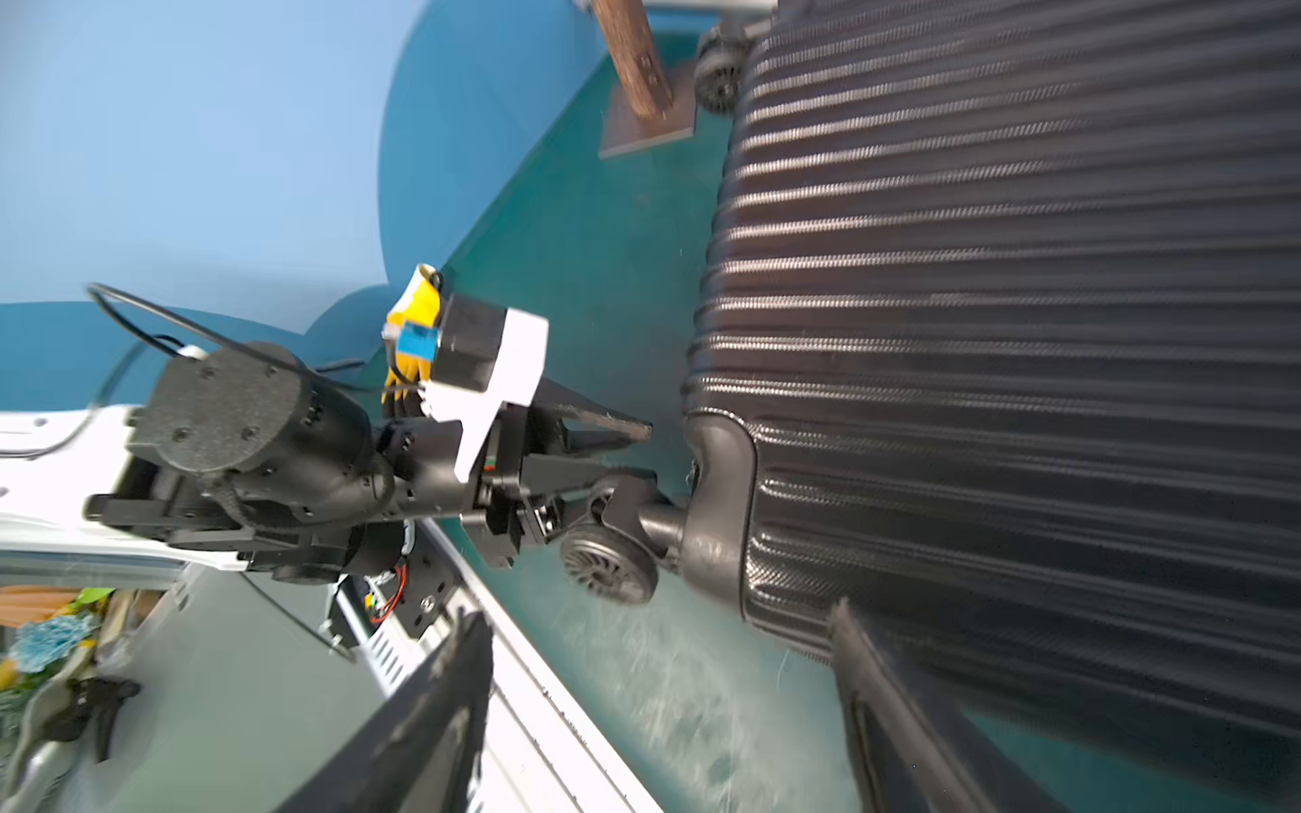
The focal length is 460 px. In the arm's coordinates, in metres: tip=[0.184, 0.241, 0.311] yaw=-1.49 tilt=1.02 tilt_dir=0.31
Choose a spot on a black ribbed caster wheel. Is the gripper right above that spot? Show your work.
Black ribbed caster wheel: at (607, 563)
Going straight down, the gripper lands at: (786, 670)
Gap right in the image ≈ -0.064 m
Gap up in the image ≈ 0.041 m
Image right, in the arm's axes = (cos(yaw), sin(yaw)) = (cos(-1.49), sin(-1.49)) = (0.081, -0.997)
Image up, in the arm's axes = (-sin(yaw), cos(yaw)) = (0.997, 0.081)
Move = gap right · image right + gap up · image up = -0.064 · (0.081, -0.997) + 0.041 · (0.997, 0.081) = (0.036, 0.067) m
Goal = tip + move = (0.184, 0.241) + (0.036, 0.067) = (0.220, 0.308) m
Distance to move = √(0.036² + 0.067²) = 0.076 m
Lined up (within 0.02 m)? 0.076 ≥ 0.02, so no
